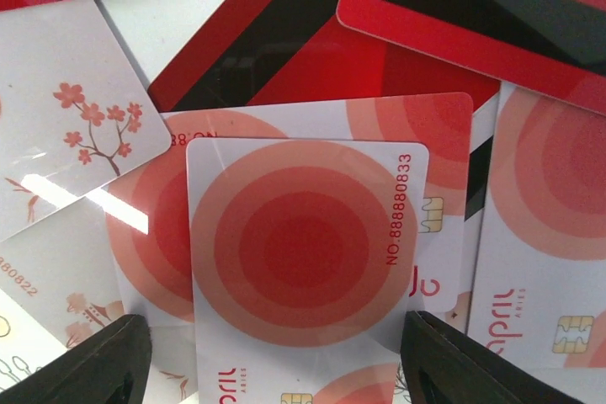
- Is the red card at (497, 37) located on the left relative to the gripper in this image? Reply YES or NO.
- NO
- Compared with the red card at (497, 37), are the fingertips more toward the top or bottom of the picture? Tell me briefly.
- The fingertips are nearer the bottom of the picture than the red card at (497, 37).
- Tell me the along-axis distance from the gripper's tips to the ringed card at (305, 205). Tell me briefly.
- Roughly 0.5 centimeters ahead of the tips.
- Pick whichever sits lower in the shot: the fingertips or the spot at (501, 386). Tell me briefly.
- The spot at (501, 386) is lower in the shot.
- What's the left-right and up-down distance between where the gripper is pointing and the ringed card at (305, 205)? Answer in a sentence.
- The move is 0.6 centimeters to the right and 3.5 centimeters up.
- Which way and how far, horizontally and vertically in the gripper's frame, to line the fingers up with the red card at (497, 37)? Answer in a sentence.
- Aligning the claw with the red card at (497, 37) in the gripper's frame takes 4.4 centimeters to the right and 7.1 centimeters up.
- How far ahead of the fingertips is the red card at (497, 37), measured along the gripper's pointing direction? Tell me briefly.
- 1.1 centimeters more.
